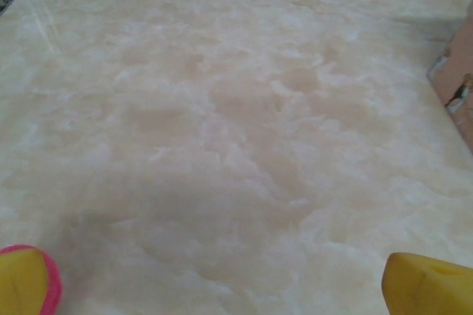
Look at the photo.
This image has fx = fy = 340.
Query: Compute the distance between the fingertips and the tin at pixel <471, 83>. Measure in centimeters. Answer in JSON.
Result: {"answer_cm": 30.4}
